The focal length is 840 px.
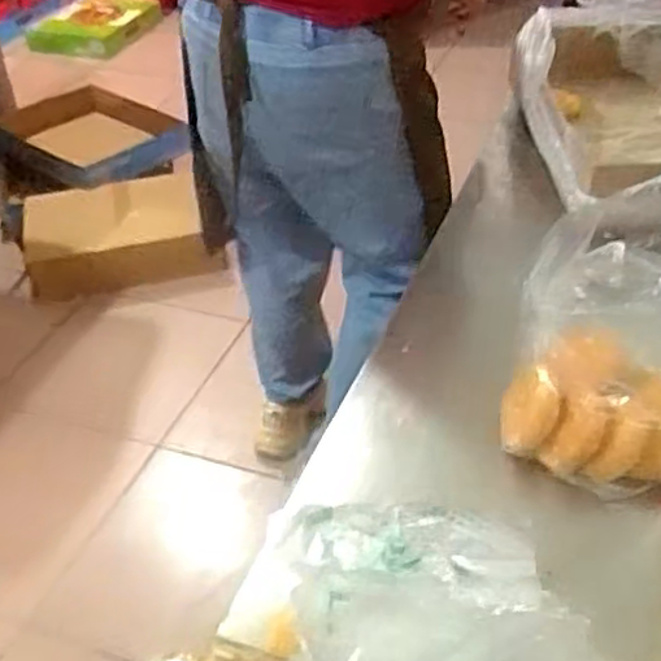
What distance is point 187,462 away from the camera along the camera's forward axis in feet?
5.077

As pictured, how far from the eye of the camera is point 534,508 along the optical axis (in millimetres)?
628

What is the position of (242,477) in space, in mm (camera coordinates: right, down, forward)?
(-157, 263, 1517)

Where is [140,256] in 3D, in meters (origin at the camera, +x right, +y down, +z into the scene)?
(-0.445, -0.175, 2.004)

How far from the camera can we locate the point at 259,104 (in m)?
1.031

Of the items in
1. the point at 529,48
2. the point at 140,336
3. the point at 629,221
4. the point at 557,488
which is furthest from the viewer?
the point at 140,336

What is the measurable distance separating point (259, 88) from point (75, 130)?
5.196ft

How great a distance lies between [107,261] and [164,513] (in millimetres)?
757

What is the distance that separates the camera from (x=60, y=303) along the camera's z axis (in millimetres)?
2037

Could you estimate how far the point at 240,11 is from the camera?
1.021 m

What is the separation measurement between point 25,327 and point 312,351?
2.871ft

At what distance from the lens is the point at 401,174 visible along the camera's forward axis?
1080mm

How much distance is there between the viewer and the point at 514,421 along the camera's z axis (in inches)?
25.02

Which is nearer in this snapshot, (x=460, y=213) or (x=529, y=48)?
(x=460, y=213)

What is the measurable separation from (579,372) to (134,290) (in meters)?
1.536

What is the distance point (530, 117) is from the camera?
98.4 cm

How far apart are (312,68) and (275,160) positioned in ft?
0.423

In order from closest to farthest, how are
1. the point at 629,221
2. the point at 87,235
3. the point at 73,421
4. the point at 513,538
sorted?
the point at 513,538
the point at 629,221
the point at 73,421
the point at 87,235

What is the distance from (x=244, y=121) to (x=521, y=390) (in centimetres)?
59.3

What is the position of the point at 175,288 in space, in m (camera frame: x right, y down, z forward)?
(-0.357, -0.097, 1.972)

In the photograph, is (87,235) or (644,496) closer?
(644,496)

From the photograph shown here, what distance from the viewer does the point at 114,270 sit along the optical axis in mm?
2014

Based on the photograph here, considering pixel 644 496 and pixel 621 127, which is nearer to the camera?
pixel 644 496
